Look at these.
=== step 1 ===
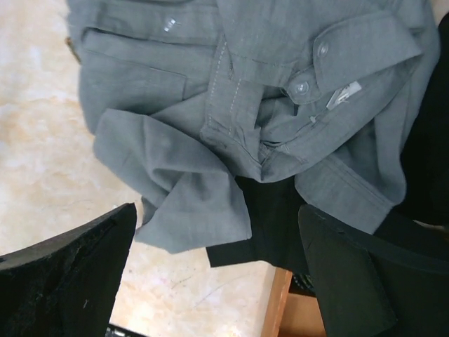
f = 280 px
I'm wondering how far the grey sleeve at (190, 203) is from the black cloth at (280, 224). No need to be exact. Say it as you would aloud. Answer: Five inches.
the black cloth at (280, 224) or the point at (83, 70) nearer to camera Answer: The point at (83, 70).
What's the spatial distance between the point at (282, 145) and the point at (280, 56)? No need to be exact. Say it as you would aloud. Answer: Four inches.
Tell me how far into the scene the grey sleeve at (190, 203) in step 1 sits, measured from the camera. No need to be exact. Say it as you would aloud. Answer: Ten inches.
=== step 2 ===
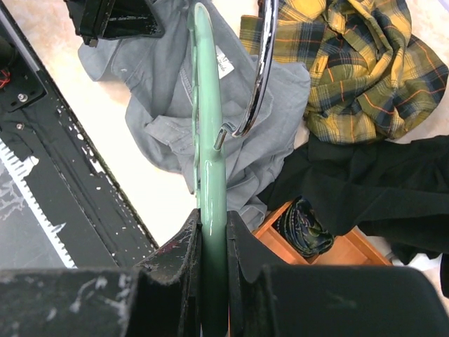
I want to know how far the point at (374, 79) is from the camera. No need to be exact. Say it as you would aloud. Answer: Sixteen inches.
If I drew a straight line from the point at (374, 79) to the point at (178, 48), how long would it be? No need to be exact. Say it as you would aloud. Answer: Twelve inches.
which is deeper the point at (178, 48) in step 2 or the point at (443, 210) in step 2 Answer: The point at (178, 48) in step 2.
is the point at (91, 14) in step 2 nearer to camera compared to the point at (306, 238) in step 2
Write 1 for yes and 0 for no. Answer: 1
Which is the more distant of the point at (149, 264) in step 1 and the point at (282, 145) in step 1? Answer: The point at (149, 264) in step 1.
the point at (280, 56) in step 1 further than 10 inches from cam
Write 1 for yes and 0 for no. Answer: 0
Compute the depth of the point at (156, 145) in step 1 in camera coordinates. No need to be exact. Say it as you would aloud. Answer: Nine inches.
